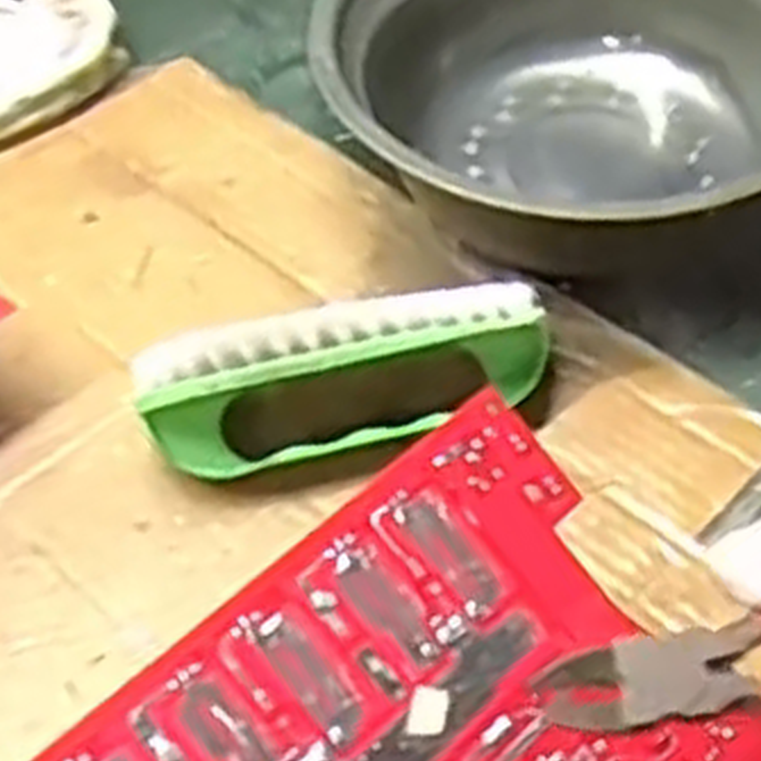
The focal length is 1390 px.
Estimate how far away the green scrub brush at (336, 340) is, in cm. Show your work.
Edges: (142, 422), (548, 331)
Actual size across the line of sight ≈ 12.6 cm
Size in the image = √((548 − 142)² + (422 − 331)²) = 416 px
Depth = focal length × actual size ÷ size in the image = 1390 × 12.6 ÷ 416 = 42.1 cm
